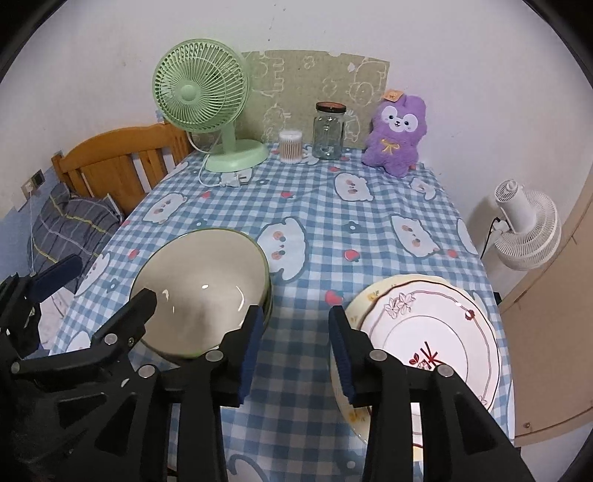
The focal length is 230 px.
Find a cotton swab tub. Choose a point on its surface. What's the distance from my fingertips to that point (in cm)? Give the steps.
Where the fingertips would meet: at (296, 317), depth ≈ 12.9 cm
Cotton swab tub: at (290, 146), depth ≈ 48.1 cm
Ahead = object depth - fingertip depth = 48.1 - 12.9 = 35.2 cm
Right of the fingertips ≈ -1.3 cm
Down from the fingertips ≈ -28.3 cm
Distance = √(ahead² + right² + down²) = √(35.2² + (-1.3)² + (-28.3)²) = 45.2 cm
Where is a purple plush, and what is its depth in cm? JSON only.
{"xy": [396, 133], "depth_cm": 43.5}
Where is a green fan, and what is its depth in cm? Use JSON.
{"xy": [202, 96], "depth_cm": 32.3}
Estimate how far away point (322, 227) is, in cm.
36.7
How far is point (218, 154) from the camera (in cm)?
51.9
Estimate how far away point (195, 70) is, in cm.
27.8
